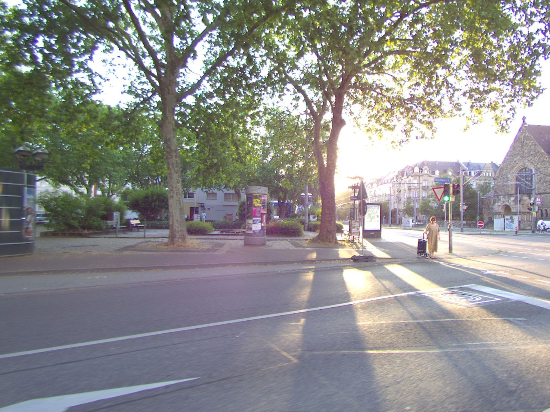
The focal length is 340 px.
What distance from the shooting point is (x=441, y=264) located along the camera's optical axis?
10.6m

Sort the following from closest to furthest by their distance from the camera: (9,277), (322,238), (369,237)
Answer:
(9,277), (322,238), (369,237)

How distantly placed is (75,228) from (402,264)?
59.0ft

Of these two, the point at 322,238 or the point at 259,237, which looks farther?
the point at 322,238

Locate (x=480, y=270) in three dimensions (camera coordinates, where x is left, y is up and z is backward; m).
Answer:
(-5.62, -1.70, -8.93)

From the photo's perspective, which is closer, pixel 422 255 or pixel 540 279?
pixel 540 279

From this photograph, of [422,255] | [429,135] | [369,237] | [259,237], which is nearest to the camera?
[422,255]

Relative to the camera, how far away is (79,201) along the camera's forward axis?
21100 millimetres

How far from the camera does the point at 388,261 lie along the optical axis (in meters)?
11.7

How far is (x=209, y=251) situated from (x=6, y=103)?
37.9 ft

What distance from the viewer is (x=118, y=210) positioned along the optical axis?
83.0ft

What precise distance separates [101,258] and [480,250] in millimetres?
15820

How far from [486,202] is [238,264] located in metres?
82.1

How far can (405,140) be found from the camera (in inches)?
871

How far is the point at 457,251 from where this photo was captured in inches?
582

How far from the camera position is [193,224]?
2220cm

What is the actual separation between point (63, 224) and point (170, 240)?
30.0ft

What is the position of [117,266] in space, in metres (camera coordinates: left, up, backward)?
(4.64, -1.73, -10.29)

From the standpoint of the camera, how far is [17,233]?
37.7 ft

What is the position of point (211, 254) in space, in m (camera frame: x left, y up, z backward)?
(2.28, -1.69, -12.47)

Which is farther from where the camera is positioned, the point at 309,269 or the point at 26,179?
the point at 26,179

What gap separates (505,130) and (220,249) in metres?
15.8

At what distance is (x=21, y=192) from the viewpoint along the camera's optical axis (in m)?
11.6
